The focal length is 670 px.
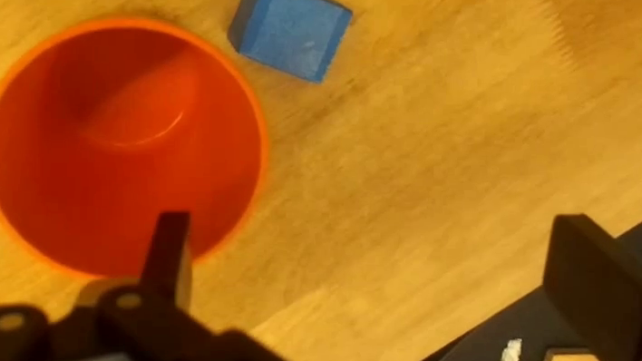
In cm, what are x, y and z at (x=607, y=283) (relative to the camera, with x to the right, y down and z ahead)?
(5.7, 2.1, 14.3)

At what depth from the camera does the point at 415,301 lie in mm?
330

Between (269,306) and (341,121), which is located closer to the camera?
(341,121)

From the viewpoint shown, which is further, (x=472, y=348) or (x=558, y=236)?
(x=472, y=348)

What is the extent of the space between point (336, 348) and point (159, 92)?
15.6cm

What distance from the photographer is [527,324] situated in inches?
28.89

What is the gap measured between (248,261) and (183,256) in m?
0.163

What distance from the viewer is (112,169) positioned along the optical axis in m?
0.242

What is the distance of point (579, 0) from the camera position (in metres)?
0.289

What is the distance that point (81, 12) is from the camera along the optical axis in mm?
235

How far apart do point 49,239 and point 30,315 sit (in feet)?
0.283

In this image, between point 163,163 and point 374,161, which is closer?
point 163,163

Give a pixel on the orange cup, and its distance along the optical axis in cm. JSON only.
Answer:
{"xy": [126, 145], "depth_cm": 25.4}

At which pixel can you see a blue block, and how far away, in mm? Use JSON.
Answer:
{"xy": [294, 26], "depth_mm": 229}

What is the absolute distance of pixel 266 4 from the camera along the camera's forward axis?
0.223m

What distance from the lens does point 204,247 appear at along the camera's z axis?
194 mm

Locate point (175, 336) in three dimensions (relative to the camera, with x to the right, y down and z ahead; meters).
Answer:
(-0.023, 0.024, 0.103)

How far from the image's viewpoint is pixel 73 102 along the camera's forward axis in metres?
0.242

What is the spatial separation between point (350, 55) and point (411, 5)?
0.031m
